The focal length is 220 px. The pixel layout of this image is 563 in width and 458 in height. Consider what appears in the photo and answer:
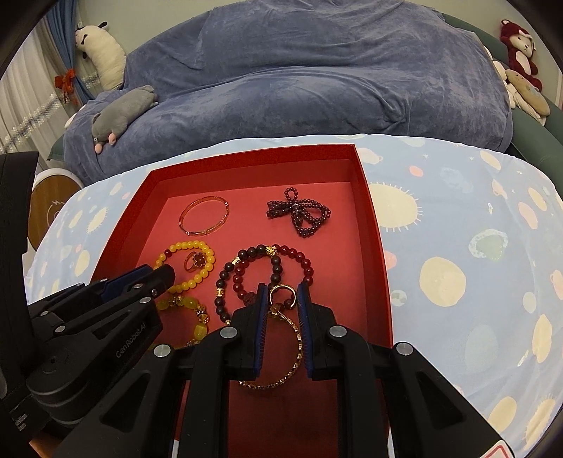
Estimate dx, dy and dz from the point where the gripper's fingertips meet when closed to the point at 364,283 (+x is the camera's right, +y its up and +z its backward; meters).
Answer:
(0.062, 0.001, -0.028)

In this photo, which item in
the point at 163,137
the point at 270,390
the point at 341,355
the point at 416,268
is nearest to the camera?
the point at 341,355

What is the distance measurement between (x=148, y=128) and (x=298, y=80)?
0.63 metres

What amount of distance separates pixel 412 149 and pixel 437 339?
0.25m

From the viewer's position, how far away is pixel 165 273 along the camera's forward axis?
151 mm

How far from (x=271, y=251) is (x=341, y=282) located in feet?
0.20

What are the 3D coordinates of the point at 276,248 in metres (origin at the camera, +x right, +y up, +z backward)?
(-0.005, -0.009, -0.180)

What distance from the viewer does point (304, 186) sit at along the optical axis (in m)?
0.23

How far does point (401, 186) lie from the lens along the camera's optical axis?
212 mm

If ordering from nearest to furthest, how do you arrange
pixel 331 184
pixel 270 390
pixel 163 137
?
pixel 270 390 → pixel 331 184 → pixel 163 137

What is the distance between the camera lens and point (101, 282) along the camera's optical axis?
0.394 feet

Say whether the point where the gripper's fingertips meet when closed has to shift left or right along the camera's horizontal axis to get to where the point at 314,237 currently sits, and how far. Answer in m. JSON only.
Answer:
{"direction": "right", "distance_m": 0.027}

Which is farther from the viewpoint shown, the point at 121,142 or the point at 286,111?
the point at 121,142

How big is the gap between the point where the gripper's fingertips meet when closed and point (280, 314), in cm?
2.8

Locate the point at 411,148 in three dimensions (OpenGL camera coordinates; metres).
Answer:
(0.183, 0.127, -0.253)

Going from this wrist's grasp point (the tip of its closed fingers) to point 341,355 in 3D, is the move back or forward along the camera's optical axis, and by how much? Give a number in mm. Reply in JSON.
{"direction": "back", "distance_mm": 63}

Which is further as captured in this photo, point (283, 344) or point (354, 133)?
point (354, 133)

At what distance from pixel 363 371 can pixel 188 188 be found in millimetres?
264

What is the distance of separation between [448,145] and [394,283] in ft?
0.88

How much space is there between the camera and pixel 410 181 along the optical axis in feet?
0.70

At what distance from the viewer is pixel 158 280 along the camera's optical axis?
13.3 cm

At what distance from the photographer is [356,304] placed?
14.9cm

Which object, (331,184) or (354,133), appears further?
(354,133)

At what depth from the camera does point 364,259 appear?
0.524 feet

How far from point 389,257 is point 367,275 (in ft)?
0.11

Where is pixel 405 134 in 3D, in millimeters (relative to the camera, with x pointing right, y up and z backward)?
(424, 354, -605)

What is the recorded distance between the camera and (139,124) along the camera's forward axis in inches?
29.05
